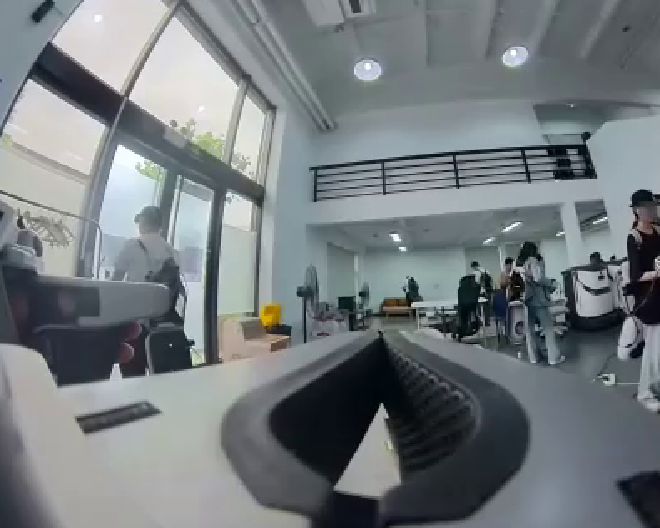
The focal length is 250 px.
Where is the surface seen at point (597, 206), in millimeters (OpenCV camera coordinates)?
(5493, -923, 3300)

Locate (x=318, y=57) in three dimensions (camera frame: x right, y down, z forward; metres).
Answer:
(-0.456, -4.288, 4.260)

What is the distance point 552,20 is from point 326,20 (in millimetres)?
4524

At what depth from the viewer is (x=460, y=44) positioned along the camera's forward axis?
135.86 inches

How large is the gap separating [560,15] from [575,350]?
6.018m

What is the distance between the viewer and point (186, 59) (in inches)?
97.30

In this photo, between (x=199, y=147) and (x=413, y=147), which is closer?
(x=199, y=147)

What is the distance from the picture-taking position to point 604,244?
14.236 ft

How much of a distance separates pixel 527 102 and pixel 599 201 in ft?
8.645

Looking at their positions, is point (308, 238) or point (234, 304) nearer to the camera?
point (234, 304)

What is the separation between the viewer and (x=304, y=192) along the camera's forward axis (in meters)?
4.997

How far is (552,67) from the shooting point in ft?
10.132

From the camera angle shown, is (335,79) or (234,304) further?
(335,79)

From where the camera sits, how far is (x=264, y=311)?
3.765m

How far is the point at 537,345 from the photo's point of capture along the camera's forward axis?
2306 millimetres

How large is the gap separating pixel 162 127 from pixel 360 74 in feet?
11.225

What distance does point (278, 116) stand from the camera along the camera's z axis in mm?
4218

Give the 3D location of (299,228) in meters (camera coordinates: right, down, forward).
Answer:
(-0.585, -0.673, 4.842)

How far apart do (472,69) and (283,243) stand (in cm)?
556.0

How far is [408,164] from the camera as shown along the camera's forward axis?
4.512 meters

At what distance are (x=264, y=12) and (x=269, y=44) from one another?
554mm
